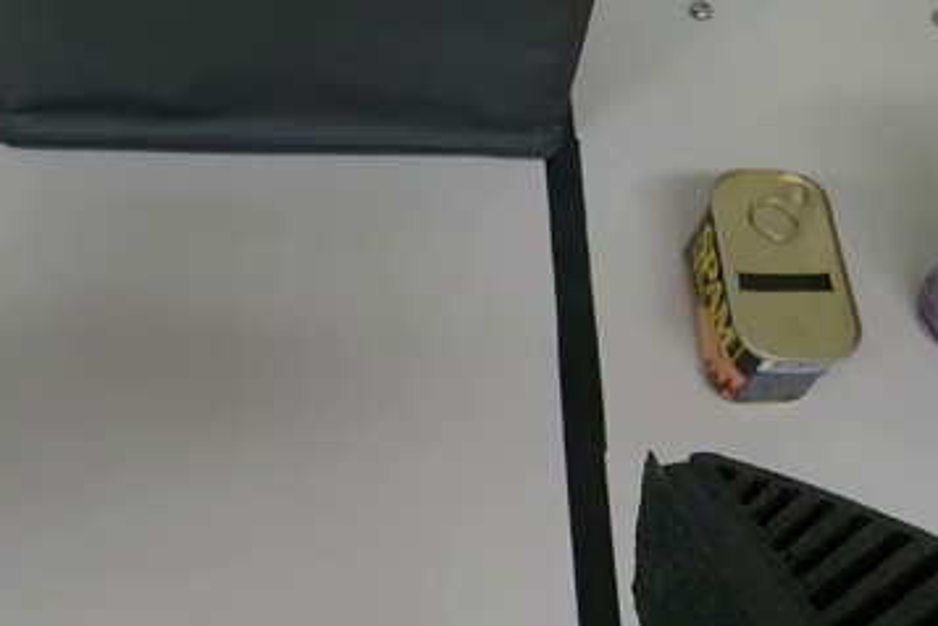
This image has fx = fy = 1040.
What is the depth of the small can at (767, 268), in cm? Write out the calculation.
Actual size ≈ 10.9 cm
Edges: (752, 171), (789, 397)
Apparent size = √((789 − 752)² + (397 − 171)²) = 229 px
Depth = focal length × actual size ÷ apparent size = 1040 × 10.9 ÷ 229 = 49.5 cm
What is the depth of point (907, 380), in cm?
48.8
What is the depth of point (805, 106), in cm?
55.8
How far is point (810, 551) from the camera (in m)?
0.094
